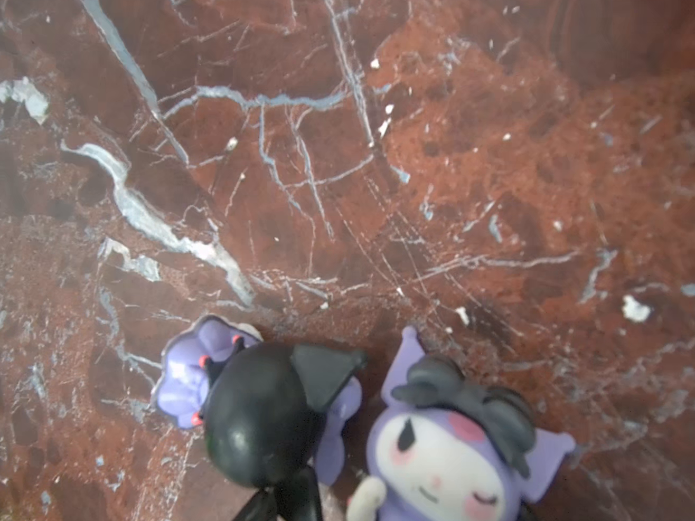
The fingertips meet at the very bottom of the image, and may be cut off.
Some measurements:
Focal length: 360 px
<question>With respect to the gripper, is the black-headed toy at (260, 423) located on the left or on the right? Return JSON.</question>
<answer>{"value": "left"}</answer>
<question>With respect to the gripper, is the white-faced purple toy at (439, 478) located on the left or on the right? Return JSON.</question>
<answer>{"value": "right"}</answer>
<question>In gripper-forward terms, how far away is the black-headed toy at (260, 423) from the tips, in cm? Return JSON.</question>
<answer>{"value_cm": 0.5}</answer>
